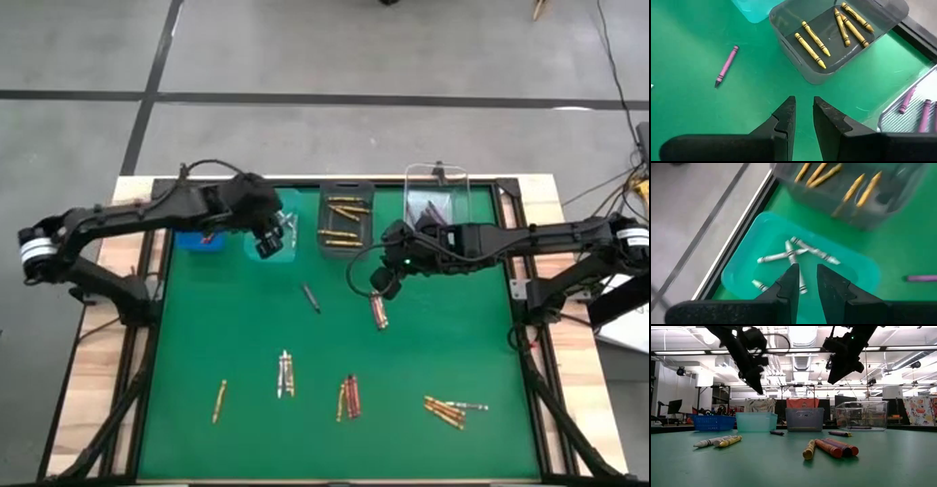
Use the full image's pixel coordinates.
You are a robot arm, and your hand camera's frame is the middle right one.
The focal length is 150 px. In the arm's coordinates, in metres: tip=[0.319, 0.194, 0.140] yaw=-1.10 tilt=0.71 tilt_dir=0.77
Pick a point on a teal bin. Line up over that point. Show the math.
Teal bin: at (744, 259)
Spot straight below the gripper: (823, 282)
Error right in the picture ≈ -0.128 m
Error up in the picture ≈ 0.039 m
Picture right, in the arm's axes = (cos(yaw), sin(yaw)) = (cos(-1.10), sin(-1.10)) = (0.454, -0.891)
Picture up, in the arm's axes = (-sin(yaw), cos(yaw)) = (0.891, 0.454)
Move = error right * picture right + error up * picture up = -0.128 * (0.454, -0.891) + 0.039 * (0.891, 0.454) = (-0.023, 0.132) m
Goal = tip + move = (0.319, 0.194) + (-0.023, 0.132) = (0.296, 0.326) m
Distance to move = sqrt((-0.023)^2 + 0.132^2) = 0.134 m
Lined up before moving (within 0.02 m)? 0.134 >= 0.02, so no
